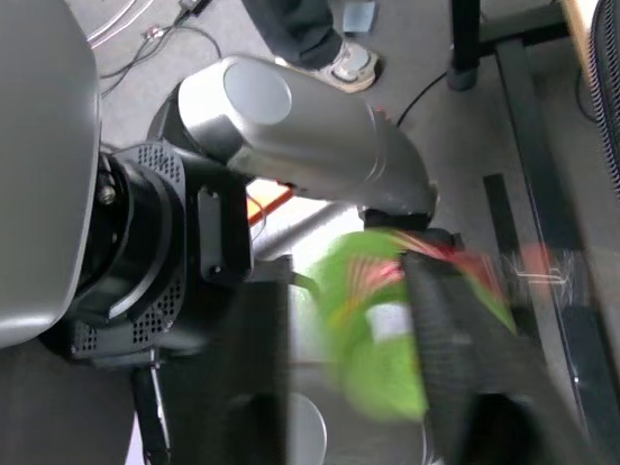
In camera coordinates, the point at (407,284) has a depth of 91 millimeters.
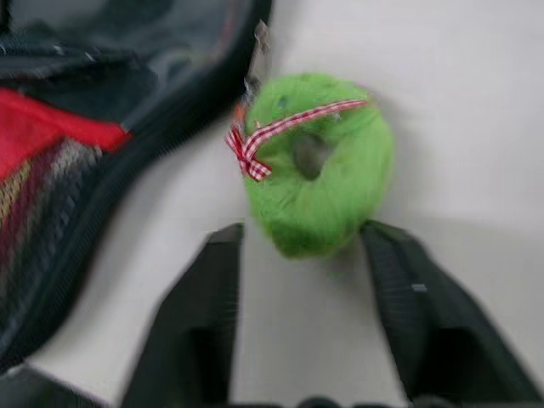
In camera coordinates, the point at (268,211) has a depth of 105 millimeters.
